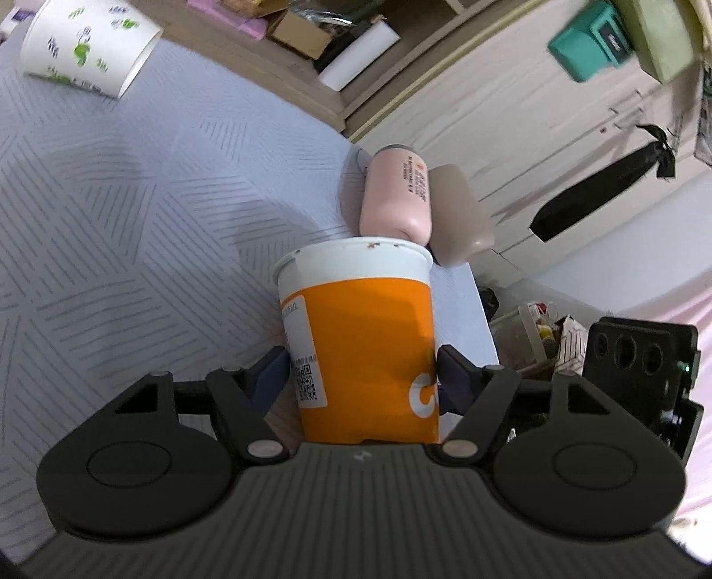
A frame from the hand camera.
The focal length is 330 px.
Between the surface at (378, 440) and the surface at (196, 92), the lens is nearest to the surface at (378, 440).
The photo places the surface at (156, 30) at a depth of 125 mm.
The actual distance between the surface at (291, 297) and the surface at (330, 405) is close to 49 mm.
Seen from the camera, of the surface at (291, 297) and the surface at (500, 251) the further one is the surface at (500, 251).
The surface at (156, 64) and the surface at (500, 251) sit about 1198 mm from each other.
